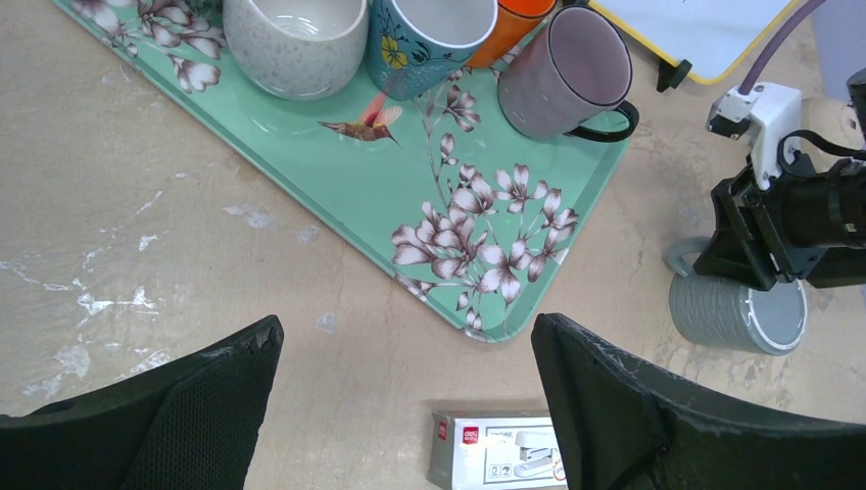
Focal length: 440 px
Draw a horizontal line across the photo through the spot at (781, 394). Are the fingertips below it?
No.
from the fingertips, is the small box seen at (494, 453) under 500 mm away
yes
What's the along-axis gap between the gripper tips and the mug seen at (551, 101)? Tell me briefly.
The mug seen at (551, 101) is 254 mm ahead.
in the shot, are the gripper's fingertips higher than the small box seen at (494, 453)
Yes.
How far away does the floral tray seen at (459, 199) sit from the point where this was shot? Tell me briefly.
Roughly 387 mm from the viewpoint.
